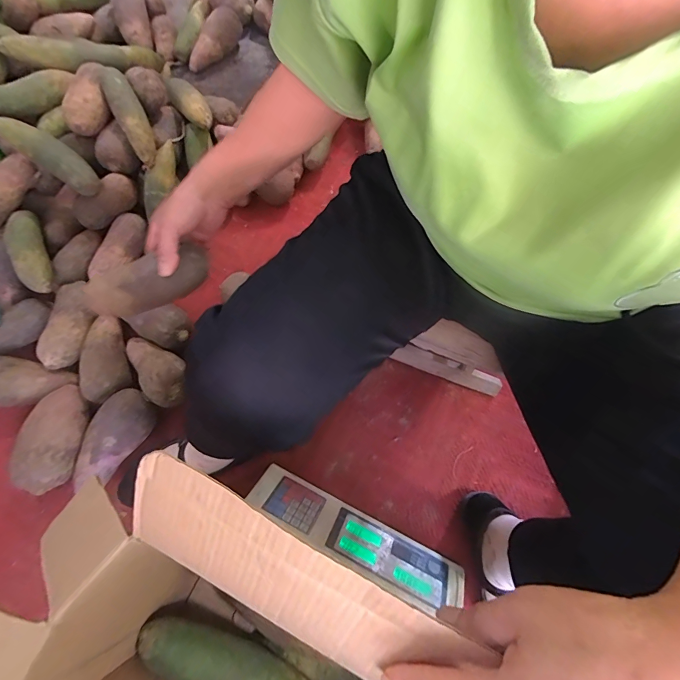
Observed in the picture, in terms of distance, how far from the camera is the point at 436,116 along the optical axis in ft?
0.743

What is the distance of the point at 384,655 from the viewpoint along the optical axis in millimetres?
215

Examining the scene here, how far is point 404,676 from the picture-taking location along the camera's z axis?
0.202 m

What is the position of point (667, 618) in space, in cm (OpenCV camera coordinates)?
(13.1, 11.1, 15.0)

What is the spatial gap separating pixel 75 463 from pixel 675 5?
76.8 centimetres

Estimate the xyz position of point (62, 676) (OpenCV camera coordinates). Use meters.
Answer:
(-0.198, 0.239, 0.267)

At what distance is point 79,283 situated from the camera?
2.269 feet

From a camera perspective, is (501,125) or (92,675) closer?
(501,125)

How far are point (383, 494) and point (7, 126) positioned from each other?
90.4cm

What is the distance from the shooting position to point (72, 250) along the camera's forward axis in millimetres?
722

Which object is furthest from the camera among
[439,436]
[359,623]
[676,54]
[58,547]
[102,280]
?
[439,436]

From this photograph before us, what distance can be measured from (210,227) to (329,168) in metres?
0.484

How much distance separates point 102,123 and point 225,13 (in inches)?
21.17

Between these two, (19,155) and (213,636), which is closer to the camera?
(213,636)

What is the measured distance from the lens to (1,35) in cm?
72.2

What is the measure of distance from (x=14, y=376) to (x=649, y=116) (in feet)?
2.739

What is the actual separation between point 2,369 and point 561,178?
81.1 cm

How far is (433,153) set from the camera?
24.4 cm

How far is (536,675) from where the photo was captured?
15.5 cm

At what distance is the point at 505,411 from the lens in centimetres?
67.8

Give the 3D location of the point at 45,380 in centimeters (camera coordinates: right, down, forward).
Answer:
(-50.1, 7.0, 63.9)

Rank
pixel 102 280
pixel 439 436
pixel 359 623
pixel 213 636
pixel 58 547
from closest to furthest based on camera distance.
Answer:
pixel 359 623
pixel 58 547
pixel 213 636
pixel 102 280
pixel 439 436

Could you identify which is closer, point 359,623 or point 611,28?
point 611,28
